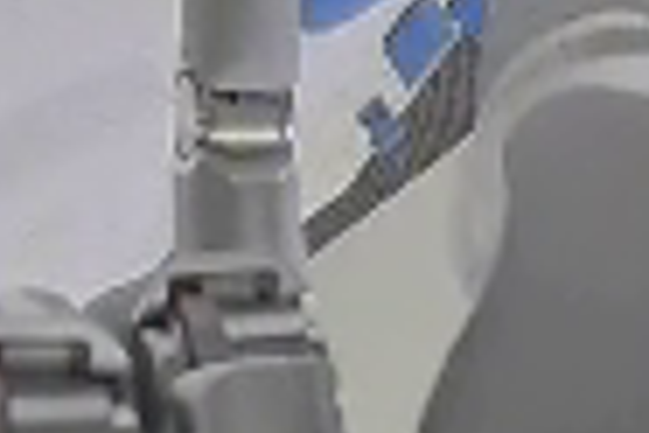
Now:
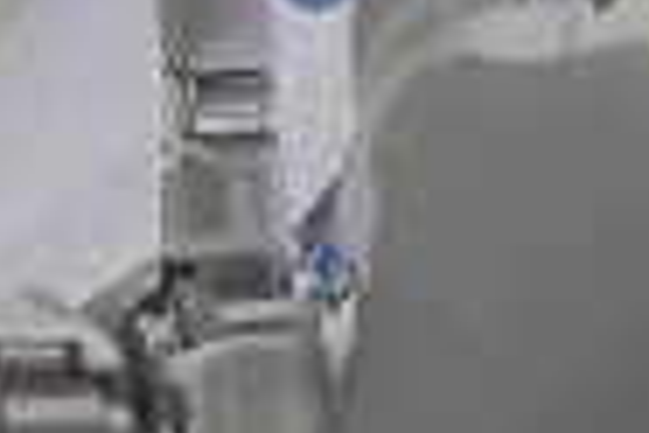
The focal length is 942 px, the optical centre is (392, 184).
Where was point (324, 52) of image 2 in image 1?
hidden
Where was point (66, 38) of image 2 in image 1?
out of view
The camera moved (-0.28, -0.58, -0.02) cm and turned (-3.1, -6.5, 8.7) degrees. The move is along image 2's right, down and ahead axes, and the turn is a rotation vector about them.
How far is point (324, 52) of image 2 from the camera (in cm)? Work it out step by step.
In image 1: hidden, so can't triangulate
Depth ≈ 25.7 cm
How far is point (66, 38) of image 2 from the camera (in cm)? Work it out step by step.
In image 1: out of view, so can't triangulate
Depth ≈ 14.0 cm
